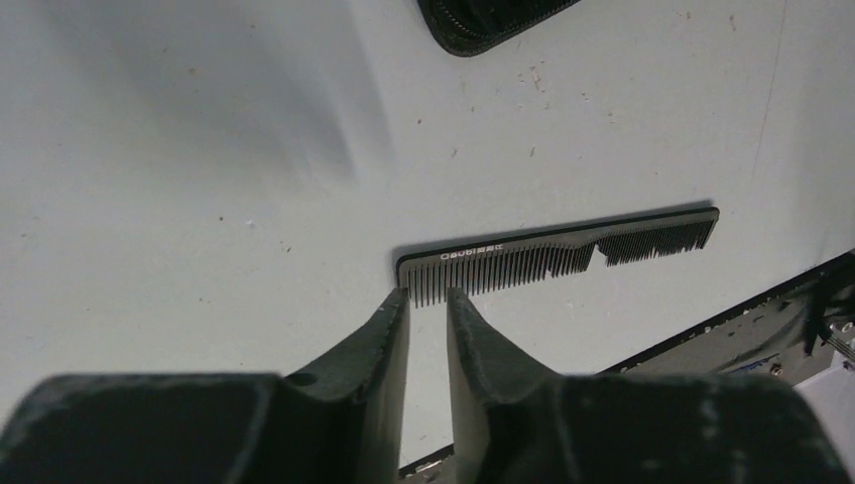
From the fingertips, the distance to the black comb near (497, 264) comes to 7 centimetres.
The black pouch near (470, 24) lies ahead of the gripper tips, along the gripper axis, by 7 centimetres.
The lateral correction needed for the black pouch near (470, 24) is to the right.
